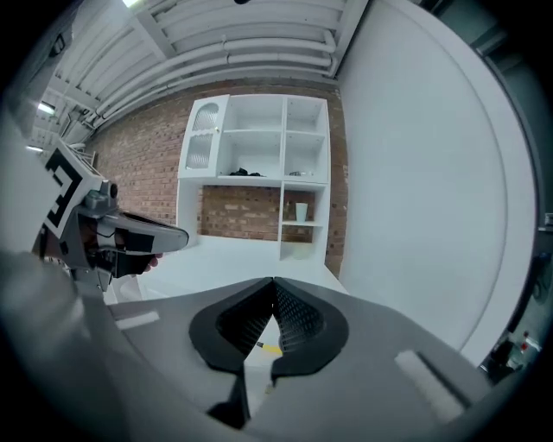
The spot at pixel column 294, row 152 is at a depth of 98cm.
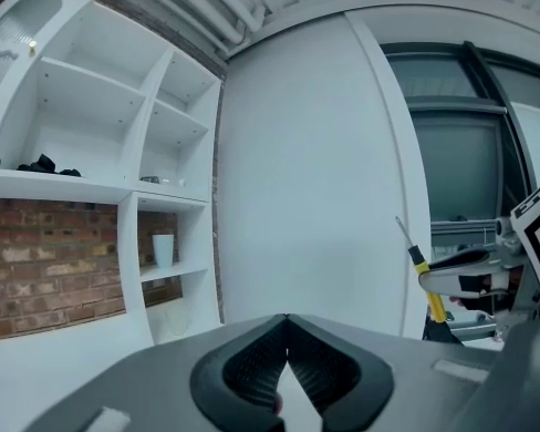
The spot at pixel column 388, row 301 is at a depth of 56cm.
